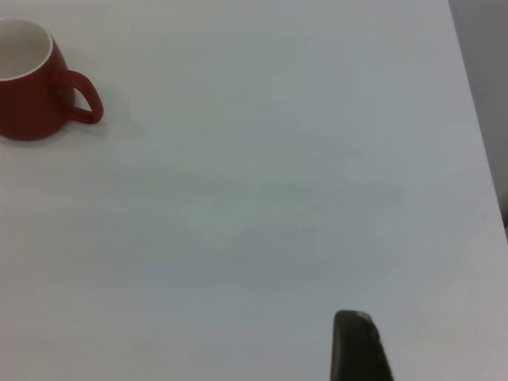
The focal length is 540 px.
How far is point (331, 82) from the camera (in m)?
0.61
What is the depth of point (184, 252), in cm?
49.9
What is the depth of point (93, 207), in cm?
51.6
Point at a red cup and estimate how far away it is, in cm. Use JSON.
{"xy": [20, 78], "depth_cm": 47.2}
